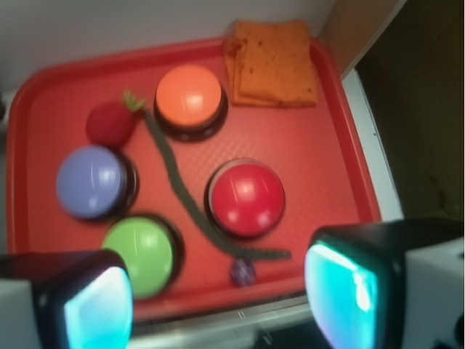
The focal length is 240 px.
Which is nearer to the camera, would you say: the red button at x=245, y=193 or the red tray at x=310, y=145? The red button.
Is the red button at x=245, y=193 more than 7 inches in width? No.
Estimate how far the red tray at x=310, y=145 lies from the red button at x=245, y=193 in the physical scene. 4.0 inches.
